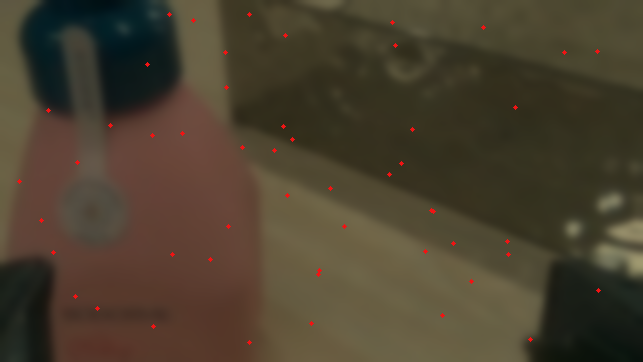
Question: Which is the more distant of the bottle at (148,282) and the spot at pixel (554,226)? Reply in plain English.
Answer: The spot at pixel (554,226) is the farther one.

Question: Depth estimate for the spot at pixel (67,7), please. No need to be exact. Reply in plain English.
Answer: It's about 15 centimeters away.

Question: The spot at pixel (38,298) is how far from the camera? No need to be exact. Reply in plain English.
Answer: I'd say 8 centimeters.

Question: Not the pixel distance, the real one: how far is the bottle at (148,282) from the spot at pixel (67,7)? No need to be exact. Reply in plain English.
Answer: The distance is about 7 centimeters.

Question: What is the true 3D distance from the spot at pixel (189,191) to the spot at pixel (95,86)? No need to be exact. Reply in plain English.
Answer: Roughly 3 centimeters.

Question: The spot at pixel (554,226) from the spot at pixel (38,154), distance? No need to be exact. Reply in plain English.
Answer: They're about 20 centimeters apart.

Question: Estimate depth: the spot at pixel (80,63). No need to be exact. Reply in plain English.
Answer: I'd say 15 centimeters.

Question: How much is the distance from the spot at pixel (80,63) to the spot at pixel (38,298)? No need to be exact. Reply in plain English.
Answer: roughly 8 centimeters

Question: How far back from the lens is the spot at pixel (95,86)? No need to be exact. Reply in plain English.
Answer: Looks like 15 centimeters.

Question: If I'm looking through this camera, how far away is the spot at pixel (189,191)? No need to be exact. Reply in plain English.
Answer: About 17 centimeters.

